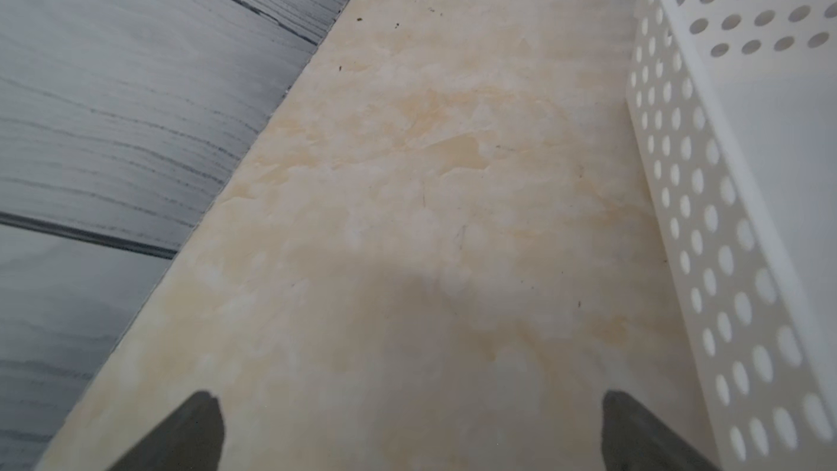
Along the approach direction, how far must the gripper still advance to reach the white perforated basket seen at (707,235)? 5.0 cm
Is the white perforated basket seen at (707,235) further left than the gripper is? No
What's the vertical misalignment between the gripper heading and the white perforated basket seen at (707,235), seen in the wrist cam? Up 1.2 cm
